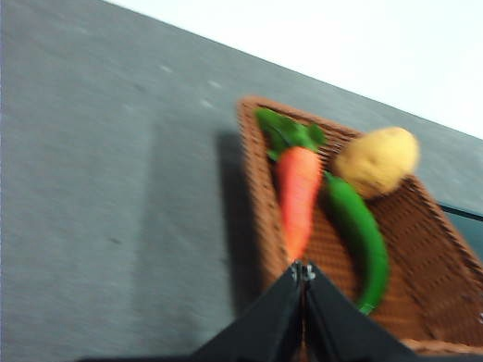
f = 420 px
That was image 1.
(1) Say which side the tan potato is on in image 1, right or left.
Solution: Right.
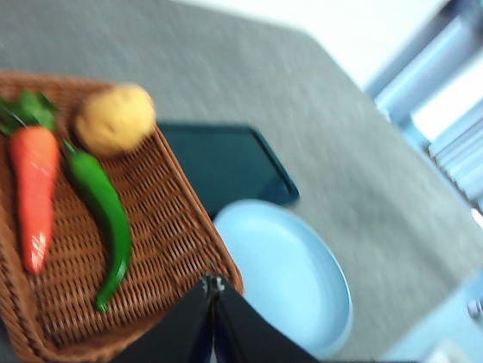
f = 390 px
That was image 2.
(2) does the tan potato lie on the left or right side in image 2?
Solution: Left.
